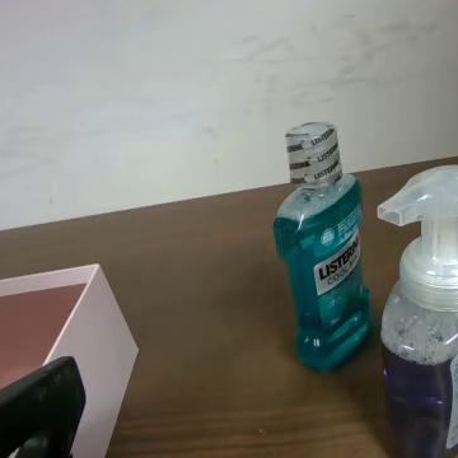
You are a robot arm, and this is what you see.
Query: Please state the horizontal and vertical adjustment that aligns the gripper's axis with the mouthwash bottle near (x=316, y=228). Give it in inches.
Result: It's 0.8 inches to the right and 1.3 inches down in the gripper's frame.
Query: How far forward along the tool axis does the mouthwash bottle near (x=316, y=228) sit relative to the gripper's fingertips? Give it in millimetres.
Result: The mouthwash bottle near (x=316, y=228) is 157 millimetres ahead.
